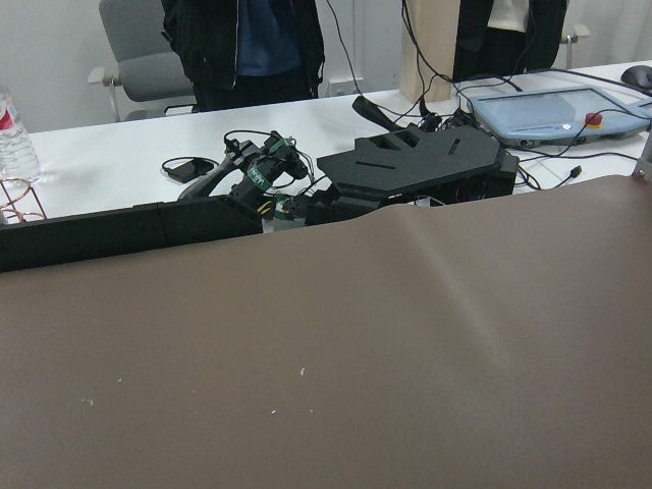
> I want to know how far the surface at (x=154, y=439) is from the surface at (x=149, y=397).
Looks like 1.5 inches.
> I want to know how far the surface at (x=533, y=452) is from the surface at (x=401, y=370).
Looks like 4.2 inches.
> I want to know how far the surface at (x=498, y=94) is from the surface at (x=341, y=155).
Looks like 24.6 inches.
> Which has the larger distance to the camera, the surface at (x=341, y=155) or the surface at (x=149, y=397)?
The surface at (x=341, y=155), I'd say.
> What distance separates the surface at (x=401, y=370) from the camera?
It's roughly 14.9 inches from the lens.
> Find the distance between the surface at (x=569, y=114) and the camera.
The camera is 37.3 inches from the surface at (x=569, y=114).
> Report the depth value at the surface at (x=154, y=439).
It's 13.4 inches away.
